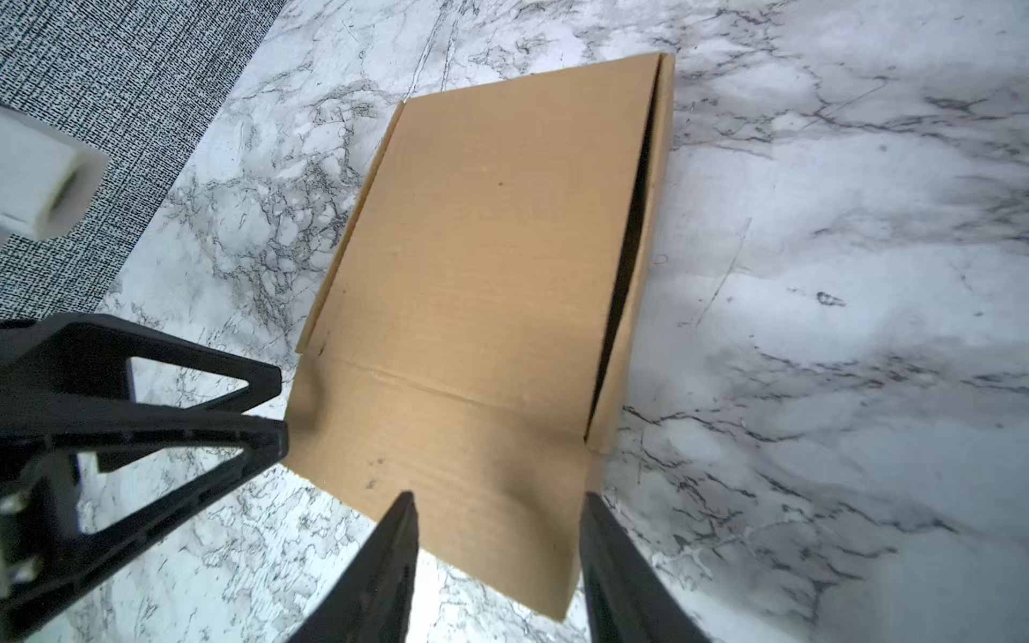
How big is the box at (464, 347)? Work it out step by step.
Actual size: about 19.7 cm
Edge pixels: (427, 549), (515, 79)
Apparent size = sqrt((515 - 427)^2 + (549 - 79)^2) = 478 px
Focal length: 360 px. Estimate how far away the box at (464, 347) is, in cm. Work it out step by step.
Distance = focal length * actual size / apparent size = 360 * 19.7 / 478 = 14.8 cm
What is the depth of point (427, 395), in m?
0.14
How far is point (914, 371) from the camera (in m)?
0.13
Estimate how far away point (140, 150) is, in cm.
48.4
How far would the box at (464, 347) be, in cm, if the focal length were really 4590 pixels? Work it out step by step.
Distance = focal length * actual size / apparent size = 4590 * 19.7 / 478 = 189.2 cm
